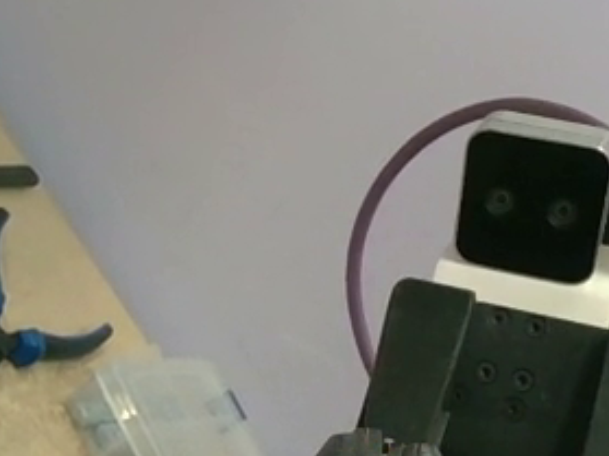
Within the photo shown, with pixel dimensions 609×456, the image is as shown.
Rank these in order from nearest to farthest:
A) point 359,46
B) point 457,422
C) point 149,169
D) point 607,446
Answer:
1. point 607,446
2. point 457,422
3. point 359,46
4. point 149,169

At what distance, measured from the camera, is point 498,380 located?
0.23 m

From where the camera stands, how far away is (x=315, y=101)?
2.501ft

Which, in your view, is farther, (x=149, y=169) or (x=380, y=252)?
(x=149, y=169)

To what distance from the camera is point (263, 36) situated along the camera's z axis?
774mm

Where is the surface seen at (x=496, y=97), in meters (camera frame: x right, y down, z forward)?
(0.149, -0.100, 0.719)

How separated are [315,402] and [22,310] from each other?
247 mm

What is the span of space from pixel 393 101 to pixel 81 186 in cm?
27.6

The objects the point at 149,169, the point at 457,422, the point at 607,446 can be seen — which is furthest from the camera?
the point at 149,169

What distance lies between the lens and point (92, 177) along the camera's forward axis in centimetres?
82.2

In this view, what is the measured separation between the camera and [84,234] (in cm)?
82.6

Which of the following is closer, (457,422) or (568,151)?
(457,422)

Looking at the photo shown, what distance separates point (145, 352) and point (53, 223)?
120mm

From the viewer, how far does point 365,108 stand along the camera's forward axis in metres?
0.75

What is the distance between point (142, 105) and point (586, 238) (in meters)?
0.60

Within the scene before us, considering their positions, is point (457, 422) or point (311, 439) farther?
point (311, 439)

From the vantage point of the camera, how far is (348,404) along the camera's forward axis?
0.76 m

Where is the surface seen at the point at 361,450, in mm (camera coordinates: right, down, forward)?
(8, 31, 130)

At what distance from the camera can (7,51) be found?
843mm

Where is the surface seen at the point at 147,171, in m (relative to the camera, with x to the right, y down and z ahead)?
(-0.127, -0.045, 0.808)

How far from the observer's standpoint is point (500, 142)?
25.9 cm

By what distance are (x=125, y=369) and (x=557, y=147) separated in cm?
42.7

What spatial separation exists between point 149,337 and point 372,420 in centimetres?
61.3
